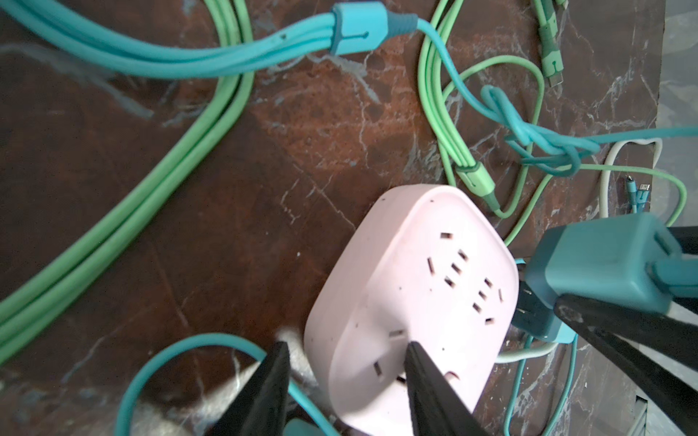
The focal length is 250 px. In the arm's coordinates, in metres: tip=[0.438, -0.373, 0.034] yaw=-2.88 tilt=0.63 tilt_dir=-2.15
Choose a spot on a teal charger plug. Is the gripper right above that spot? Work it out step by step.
Teal charger plug: pixel (605, 261)
Where the gripper would land: (345, 358)
Offset right in the picture ≈ 0.105 m
Offset up in the picture ≈ 0.032 m
Picture right, in the arm's axes = (cos(yaw), sin(yaw)) = (cos(-2.88), sin(-2.88)) = (-0.966, -0.259)
Picture up, in the arm's axes = (-sin(yaw), cos(yaw)) = (0.259, -0.966)
Move = offset right × picture right + offset up × picture up = 0.105 × (-0.966, -0.259) + 0.032 × (0.259, -0.966) = (-0.093, -0.058) m
Target = tip + move = (0.438, -0.373) + (-0.093, -0.058) = (0.345, -0.431) m
Distance to move = √((-0.093)² + (-0.058)²) = 0.110 m
Lined up (within 0.02 m)? 0.110 ≥ 0.02, so no
